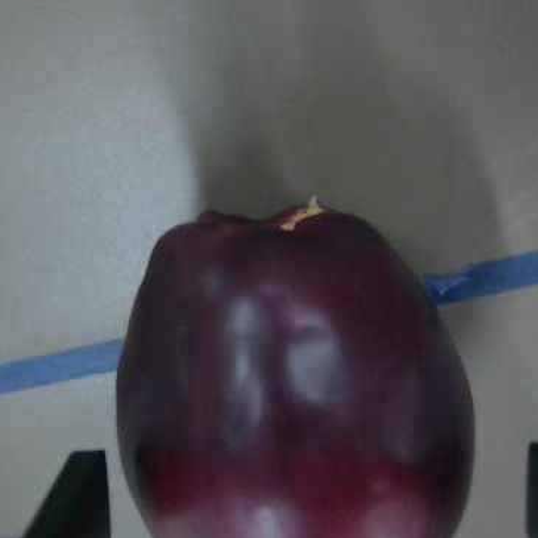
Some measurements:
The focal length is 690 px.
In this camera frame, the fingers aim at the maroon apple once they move up.
